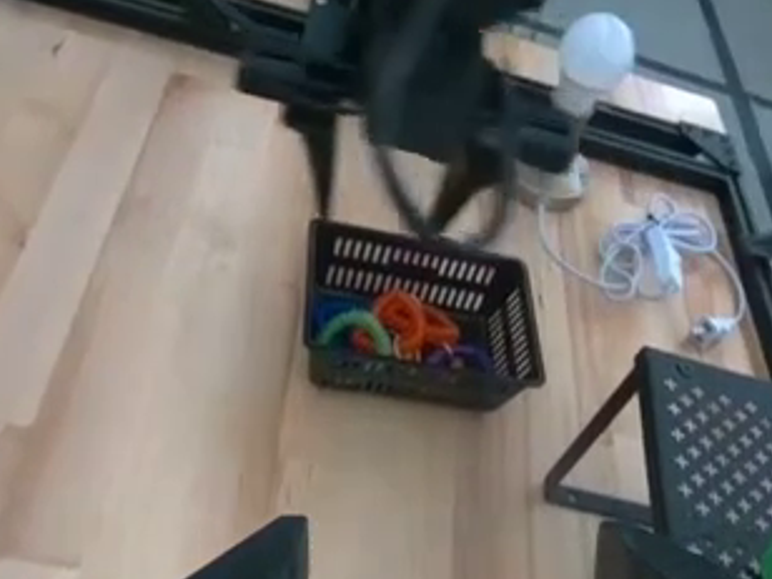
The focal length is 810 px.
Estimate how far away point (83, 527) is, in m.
0.430
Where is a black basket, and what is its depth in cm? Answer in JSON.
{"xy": [367, 261], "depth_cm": 56.6}
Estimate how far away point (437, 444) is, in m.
0.527
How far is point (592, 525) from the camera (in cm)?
52.4
